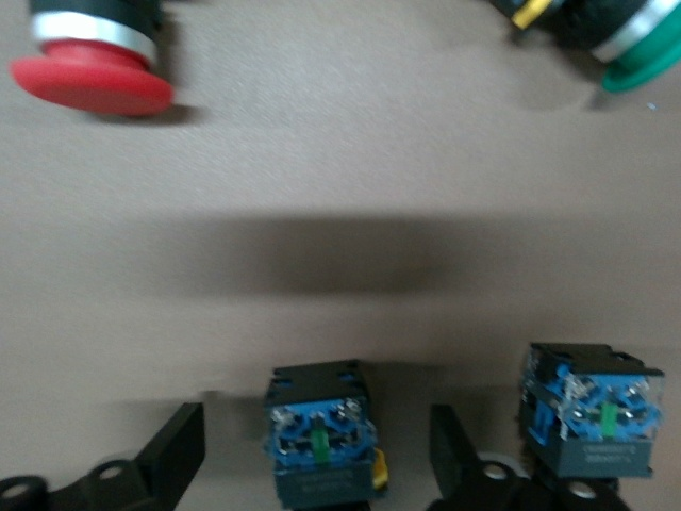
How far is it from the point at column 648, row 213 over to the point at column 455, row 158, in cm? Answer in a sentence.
The distance from the point at column 648, row 213 to the point at column 455, row 158 is 8.0 cm.
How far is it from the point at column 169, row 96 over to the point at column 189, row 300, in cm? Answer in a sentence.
The distance from the point at column 169, row 96 to the point at column 189, row 300 is 7.0 cm.
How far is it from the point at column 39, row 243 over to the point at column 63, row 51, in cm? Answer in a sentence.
The distance from the point at column 39, row 243 to the point at column 63, row 51 is 6.9 cm.
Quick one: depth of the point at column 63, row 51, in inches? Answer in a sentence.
From the viewpoint of this photo, the point at column 63, row 51 is 4.2 in away.
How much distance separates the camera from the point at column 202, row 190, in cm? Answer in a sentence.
Seen from the camera, the point at column 202, row 190 lies at a depth of 14.3 cm.
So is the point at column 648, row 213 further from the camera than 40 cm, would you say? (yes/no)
no
